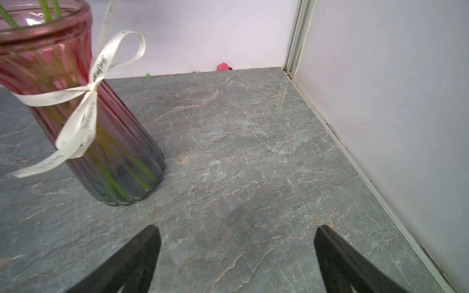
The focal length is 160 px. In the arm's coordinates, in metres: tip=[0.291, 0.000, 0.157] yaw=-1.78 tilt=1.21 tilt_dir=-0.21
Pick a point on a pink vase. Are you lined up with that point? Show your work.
Pink vase: pixel (46, 51)
Where the gripper would land if lowered straight down: (233, 272)
Gap right in the image ~ -0.127 m
Gap up in the image ~ 0.084 m
Image right, in the arm's axes = (cos(yaw), sin(yaw)) = (cos(-1.78), sin(-1.78)) = (-0.208, -0.978)
Image up, in the arm's axes = (-sin(yaw), cos(yaw)) = (0.978, -0.208)
Move = gap right * image right + gap up * image up = -0.127 * (-0.208, -0.978) + 0.084 * (0.978, -0.208) = (0.109, 0.107) m
Target = tip + move = (0.291, 0.000) + (0.109, 0.107) = (0.400, 0.107) m
Distance to move = sqrt(0.109**2 + 0.107**2) = 0.153 m
Lined up (within 0.02 m)? 0.153 >= 0.02, so no
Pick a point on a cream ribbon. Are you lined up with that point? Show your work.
Cream ribbon: pixel (77, 134)
Where the gripper would land if lowered straight down: (233, 272)
Gap right in the image ~ -0.138 m
Gap up in the image ~ 0.071 m
Image right, in the arm's axes = (cos(yaw), sin(yaw)) = (cos(-1.78), sin(-1.78)) = (-0.208, -0.978)
Image up, in the arm's axes = (-sin(yaw), cos(yaw)) = (0.978, -0.208)
Move = gap right * image right + gap up * image up = -0.138 * (-0.208, -0.978) + 0.071 * (0.978, -0.208) = (0.098, 0.120) m
Target = tip + move = (0.291, 0.000) + (0.098, 0.120) = (0.389, 0.120) m
Distance to move = sqrt(0.098**2 + 0.120**2) = 0.155 m
Lined up (within 0.02 m)? 0.155 >= 0.02, so no
